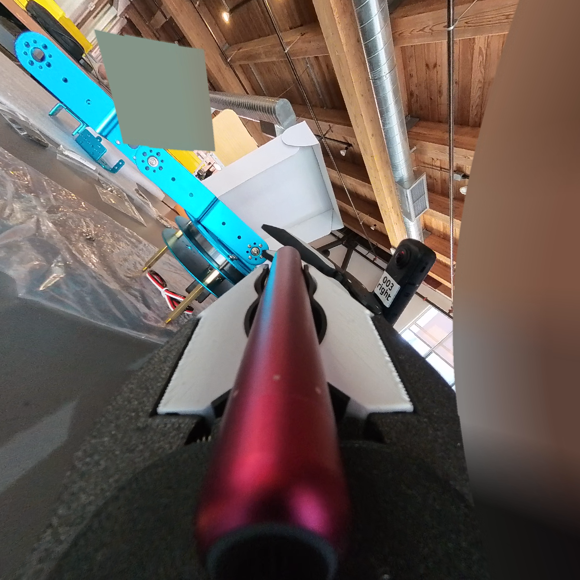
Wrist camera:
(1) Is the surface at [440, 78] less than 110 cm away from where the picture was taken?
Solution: no
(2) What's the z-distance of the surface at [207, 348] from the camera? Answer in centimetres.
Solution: It's roughly 8.0 cm from the lens.
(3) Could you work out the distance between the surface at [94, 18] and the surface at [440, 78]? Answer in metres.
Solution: 6.584 m or so.
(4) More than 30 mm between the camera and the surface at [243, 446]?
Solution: yes
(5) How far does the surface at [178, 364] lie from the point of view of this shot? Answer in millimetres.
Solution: Roughly 74 mm.
